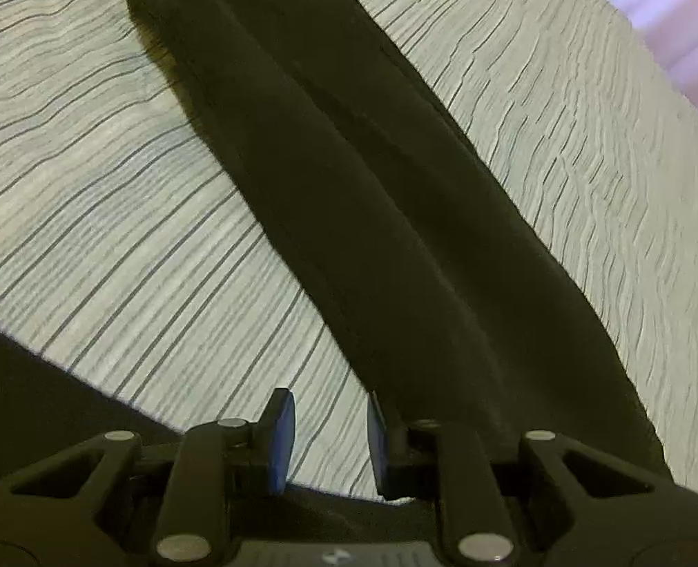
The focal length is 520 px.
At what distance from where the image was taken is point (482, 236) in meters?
0.33

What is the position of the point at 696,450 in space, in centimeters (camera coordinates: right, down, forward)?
(37.4, 17.8, 44.7)

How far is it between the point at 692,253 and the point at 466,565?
28.78 inches

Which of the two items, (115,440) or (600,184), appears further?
(600,184)

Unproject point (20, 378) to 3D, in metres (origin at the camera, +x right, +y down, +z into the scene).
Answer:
(-0.110, 0.032, 0.148)

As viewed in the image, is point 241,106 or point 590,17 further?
point 590,17

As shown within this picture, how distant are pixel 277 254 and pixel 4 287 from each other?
0.13m

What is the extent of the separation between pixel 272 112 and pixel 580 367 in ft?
0.87

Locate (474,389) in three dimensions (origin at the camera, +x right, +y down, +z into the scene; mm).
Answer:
(66, 56, 265)

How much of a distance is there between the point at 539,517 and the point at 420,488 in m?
0.03

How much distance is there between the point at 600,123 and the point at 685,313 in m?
0.26

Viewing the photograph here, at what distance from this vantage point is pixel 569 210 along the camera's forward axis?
17.60 inches

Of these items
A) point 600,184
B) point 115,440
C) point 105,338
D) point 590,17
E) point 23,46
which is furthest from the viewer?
point 590,17

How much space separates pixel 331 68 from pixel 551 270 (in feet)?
0.68

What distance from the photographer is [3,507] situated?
6.1 centimetres

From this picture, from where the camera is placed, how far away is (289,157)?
10.70 inches

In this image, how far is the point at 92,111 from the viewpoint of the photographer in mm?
229

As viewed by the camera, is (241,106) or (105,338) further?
(241,106)

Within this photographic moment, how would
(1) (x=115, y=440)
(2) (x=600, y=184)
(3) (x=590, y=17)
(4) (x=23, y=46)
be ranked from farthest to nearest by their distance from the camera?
(3) (x=590, y=17), (2) (x=600, y=184), (4) (x=23, y=46), (1) (x=115, y=440)

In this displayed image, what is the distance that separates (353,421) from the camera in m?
0.24

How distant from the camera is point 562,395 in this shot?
32.5cm

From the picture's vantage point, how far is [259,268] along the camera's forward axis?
0.24 meters

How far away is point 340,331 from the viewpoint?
0.25 meters
